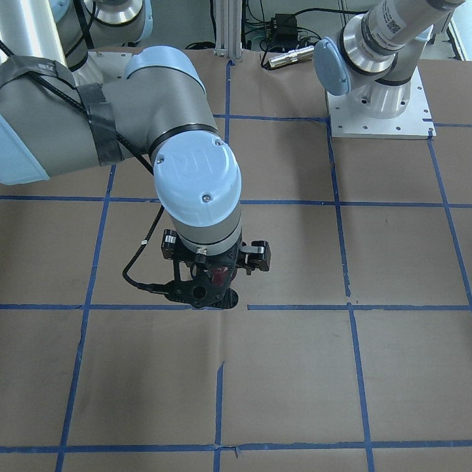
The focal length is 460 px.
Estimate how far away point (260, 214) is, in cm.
95.6
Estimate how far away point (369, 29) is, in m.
0.809
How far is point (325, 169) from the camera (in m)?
1.029
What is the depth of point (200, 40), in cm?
222.9
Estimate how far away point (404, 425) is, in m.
0.765
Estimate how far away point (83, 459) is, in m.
0.715
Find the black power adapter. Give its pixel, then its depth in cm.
(282, 29), 228.6 cm
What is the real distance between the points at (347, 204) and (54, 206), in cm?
61.6
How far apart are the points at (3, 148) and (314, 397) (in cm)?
60.1
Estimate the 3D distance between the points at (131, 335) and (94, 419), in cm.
14.8
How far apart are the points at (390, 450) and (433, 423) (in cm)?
8.9
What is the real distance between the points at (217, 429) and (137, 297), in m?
0.279
